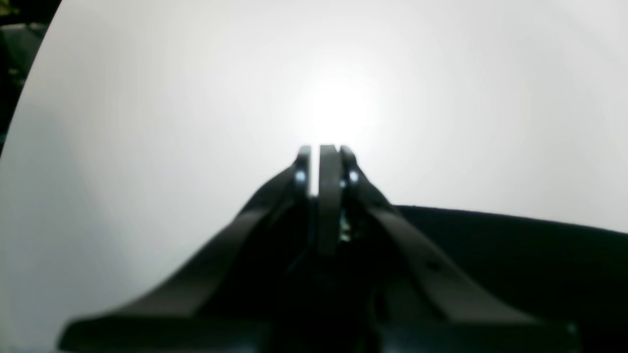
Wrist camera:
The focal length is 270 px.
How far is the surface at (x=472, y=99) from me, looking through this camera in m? 0.218m.
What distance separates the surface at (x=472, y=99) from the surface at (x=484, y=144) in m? 0.039m.
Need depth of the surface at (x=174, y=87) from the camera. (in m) 0.224m.
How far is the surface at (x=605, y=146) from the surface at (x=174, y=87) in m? 0.357m.
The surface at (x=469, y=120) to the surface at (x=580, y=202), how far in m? 0.105m.
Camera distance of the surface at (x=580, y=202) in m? 0.204m.
